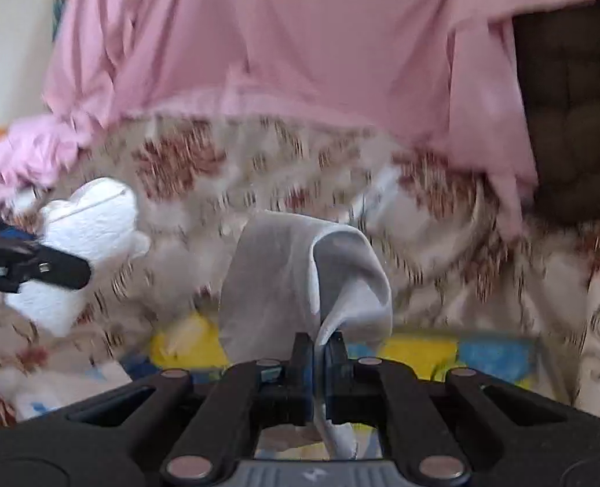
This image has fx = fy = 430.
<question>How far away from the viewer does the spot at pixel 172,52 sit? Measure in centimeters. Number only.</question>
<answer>85.5</answer>
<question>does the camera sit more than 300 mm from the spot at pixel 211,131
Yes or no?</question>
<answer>Yes</answer>
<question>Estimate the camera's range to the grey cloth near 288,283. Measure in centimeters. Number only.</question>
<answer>14.6</answer>
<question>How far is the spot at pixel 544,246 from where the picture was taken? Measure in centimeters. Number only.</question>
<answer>49.2</answer>
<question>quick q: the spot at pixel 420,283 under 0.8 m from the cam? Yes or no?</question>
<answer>Yes</answer>
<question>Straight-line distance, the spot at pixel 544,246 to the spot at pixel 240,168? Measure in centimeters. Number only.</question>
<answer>41.7</answer>
